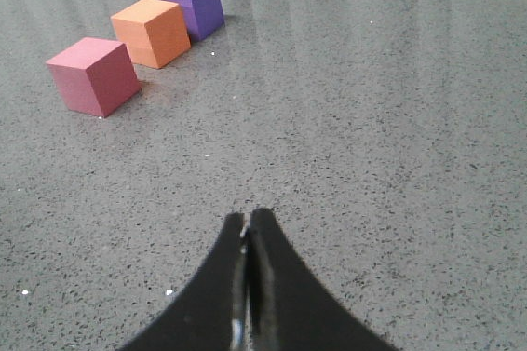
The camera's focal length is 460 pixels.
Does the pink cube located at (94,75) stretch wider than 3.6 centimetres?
Yes.

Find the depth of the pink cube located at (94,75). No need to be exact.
46 centimetres.

